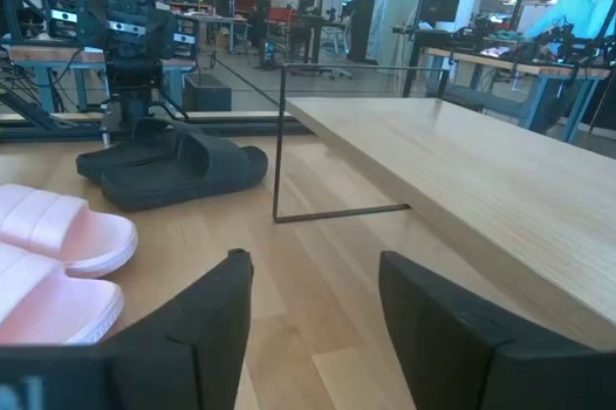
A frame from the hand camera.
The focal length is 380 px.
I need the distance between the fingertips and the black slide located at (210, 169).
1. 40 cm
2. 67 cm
1
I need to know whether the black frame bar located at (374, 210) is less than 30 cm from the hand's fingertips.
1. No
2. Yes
1
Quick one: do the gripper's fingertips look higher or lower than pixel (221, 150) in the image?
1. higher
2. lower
2
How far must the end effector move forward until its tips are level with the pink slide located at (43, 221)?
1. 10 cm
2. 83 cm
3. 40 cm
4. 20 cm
4
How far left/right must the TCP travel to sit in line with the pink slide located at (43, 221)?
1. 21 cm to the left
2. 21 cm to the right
1
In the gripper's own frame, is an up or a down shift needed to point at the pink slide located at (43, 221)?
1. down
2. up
1
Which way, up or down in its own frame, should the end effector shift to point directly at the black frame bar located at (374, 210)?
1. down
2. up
1
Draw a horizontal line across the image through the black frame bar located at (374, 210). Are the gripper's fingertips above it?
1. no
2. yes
1
